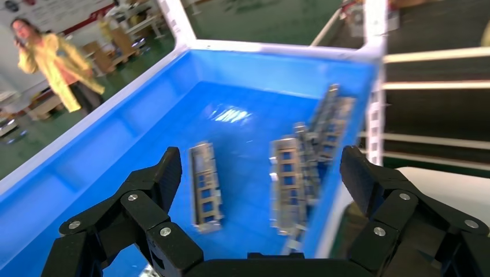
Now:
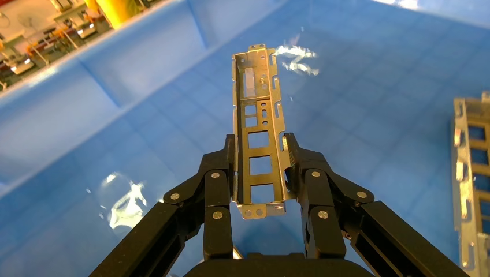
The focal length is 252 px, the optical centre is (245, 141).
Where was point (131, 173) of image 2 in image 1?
hidden
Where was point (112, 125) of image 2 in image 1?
[74, 204]
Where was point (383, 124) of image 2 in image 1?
[247, 162]
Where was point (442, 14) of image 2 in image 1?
[277, 90]
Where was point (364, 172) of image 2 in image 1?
[238, 191]
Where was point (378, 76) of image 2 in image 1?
[244, 134]
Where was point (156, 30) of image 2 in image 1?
[98, 134]
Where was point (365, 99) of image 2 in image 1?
[237, 149]
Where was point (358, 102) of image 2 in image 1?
[233, 152]
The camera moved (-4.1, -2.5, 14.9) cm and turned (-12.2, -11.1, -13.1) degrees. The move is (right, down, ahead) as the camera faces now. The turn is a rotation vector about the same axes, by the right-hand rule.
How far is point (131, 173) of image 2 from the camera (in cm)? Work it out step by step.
In image 1: hidden, so can't triangulate
Depth ≈ 22.1 cm
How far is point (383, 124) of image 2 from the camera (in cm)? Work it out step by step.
In image 1: (247, 162)
Lens distortion: small
Corrected for the turn = (247, 162) rotated by (12.2, 11.1, 13.1) degrees = (298, 114)
Disparity in x = 298 - 383 = -85 px
Pixels from centre = 298 - 245 = 53 px
Depth = (focal length × move right - pixels from centre × move ahead) / disparity = (252 × (-4.1) - 53 × 14.9) / (-85) = (-1033.2 - 789.7) / (-85) = -1822.9 / (-85) = 21.4 cm
